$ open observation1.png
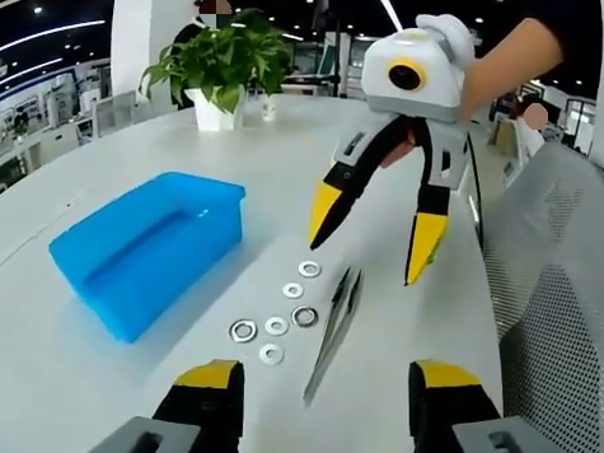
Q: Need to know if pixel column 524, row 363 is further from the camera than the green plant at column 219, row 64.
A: no
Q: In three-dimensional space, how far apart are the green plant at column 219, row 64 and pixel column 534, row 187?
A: 64.7 cm
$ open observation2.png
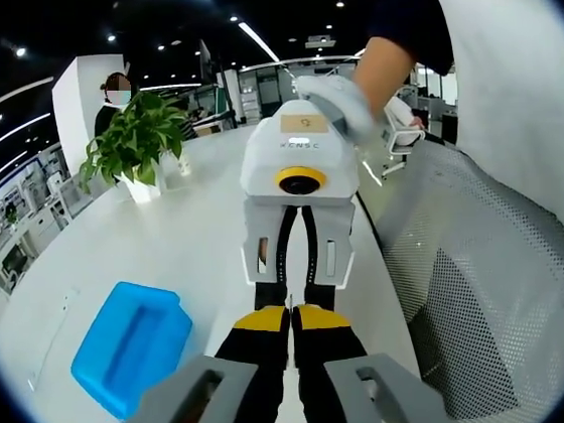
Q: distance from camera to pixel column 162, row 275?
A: 30.4 cm
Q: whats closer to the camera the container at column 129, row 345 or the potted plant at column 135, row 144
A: the container
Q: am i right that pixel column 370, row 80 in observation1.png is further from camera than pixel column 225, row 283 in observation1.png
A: no
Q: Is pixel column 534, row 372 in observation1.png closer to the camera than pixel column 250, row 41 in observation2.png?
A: yes
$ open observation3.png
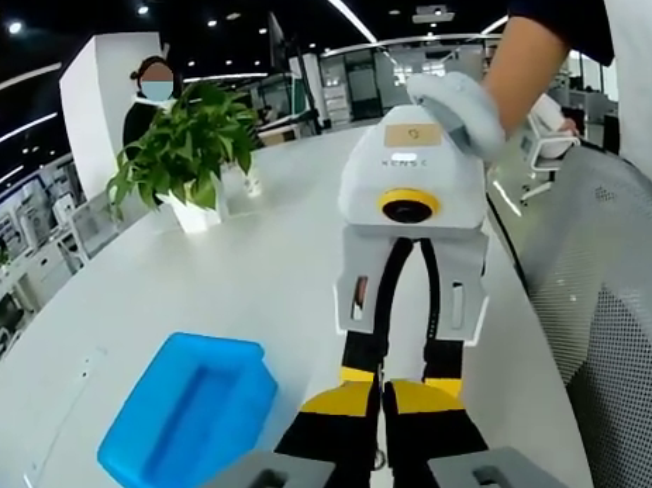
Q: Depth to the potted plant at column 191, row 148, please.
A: 50.5 cm
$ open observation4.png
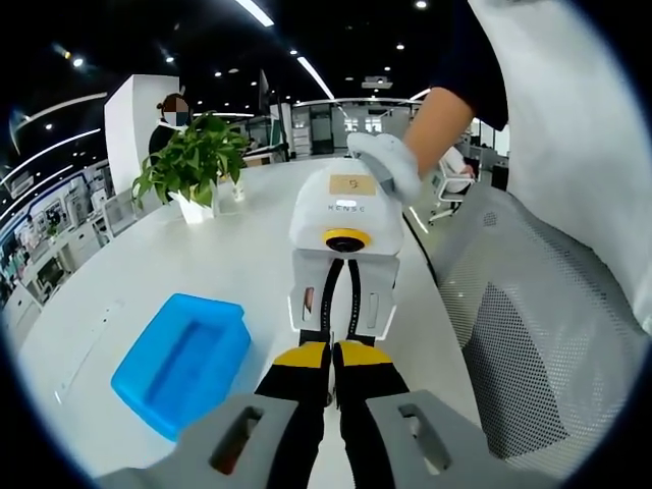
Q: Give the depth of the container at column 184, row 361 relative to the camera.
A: 19.3 cm
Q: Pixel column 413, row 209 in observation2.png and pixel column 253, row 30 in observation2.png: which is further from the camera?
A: pixel column 253, row 30 in observation2.png
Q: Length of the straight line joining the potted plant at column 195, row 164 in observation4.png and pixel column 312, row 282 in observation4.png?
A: 47.1 cm
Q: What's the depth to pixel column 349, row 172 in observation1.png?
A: 19.8 cm
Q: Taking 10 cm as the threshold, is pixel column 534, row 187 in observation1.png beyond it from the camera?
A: yes
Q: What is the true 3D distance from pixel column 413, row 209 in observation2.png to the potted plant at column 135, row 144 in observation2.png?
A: 58.6 cm
